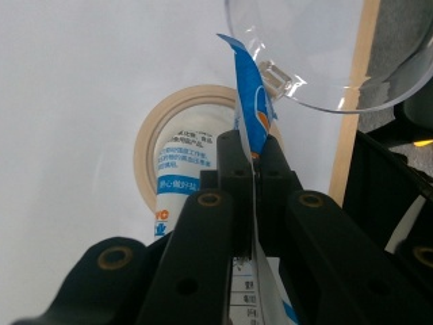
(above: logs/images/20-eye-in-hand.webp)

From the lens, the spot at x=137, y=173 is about 5.7 inches away.
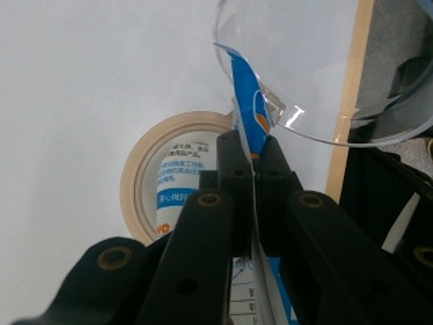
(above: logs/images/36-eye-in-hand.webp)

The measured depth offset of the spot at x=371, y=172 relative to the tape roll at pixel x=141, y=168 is 7.7 inches.
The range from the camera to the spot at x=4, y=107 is 8.3 inches.
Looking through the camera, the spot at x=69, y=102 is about 8.6 inches away.
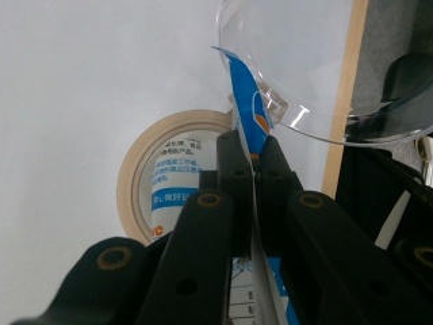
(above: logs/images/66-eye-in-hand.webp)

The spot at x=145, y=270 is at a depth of 2.4 inches.
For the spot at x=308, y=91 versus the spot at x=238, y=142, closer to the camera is the spot at x=238, y=142.
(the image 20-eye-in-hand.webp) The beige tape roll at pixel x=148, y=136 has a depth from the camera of 5.8 inches.
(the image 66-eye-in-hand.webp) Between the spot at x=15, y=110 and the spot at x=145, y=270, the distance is 7.7 inches.
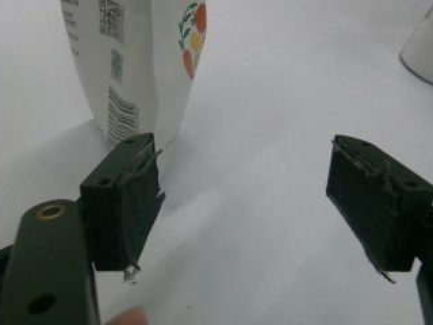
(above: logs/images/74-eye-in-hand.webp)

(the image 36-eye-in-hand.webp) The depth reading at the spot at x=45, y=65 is 8.5 inches.
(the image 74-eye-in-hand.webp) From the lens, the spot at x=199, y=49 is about 5.9 inches away.
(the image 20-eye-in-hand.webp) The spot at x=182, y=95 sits 5.8 inches from the camera.
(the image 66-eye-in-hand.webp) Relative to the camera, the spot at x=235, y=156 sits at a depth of 3.8 inches.
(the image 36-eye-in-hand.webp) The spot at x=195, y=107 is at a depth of 9.4 inches.
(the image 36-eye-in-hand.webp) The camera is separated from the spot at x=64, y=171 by 8.6 inches.
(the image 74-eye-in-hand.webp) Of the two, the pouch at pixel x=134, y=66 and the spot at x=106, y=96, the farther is the spot at x=106, y=96.
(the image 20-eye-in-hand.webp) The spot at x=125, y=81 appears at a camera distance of 9.3 inches.
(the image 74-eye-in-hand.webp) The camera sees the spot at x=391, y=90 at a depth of 10.5 inches.
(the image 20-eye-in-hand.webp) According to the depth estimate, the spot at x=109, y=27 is 9.3 inches from the camera.
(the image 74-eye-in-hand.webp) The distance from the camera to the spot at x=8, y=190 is 6.0 inches.
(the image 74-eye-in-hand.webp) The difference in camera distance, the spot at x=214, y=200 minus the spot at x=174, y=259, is 0.9 inches.
